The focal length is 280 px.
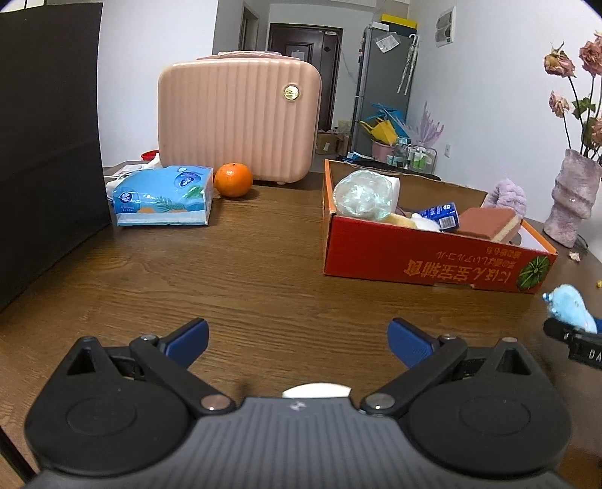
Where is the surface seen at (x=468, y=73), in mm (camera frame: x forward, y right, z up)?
(1273, 1077, 1133)

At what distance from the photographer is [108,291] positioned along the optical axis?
0.764ft

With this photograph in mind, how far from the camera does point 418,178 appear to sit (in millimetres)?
443

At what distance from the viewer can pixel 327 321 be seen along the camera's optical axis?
239 millimetres

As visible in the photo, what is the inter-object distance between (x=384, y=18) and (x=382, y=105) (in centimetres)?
107.5

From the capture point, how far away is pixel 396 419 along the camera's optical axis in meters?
0.056

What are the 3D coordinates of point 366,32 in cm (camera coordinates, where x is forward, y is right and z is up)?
(217.5, 69.0, 224.5)

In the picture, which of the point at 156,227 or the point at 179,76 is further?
the point at 179,76

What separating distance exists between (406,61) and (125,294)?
3126mm

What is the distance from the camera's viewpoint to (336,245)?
0.270m

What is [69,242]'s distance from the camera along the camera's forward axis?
271 millimetres

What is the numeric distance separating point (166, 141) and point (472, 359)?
21.55 inches

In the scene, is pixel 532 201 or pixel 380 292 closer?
pixel 380 292

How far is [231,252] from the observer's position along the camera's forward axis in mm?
315

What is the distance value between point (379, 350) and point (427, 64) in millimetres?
2723

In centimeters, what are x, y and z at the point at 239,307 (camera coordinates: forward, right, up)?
(24.3, -5.3, -4.9)

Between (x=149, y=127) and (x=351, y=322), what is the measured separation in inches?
118.52

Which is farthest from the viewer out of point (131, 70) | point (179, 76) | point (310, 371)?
point (131, 70)

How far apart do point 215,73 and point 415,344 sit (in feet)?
1.592

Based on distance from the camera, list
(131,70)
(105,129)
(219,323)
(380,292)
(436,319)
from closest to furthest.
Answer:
(219,323) → (436,319) → (380,292) → (131,70) → (105,129)

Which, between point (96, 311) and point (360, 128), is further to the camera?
point (360, 128)

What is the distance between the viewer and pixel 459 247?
25.9 cm

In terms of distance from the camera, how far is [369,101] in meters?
2.562
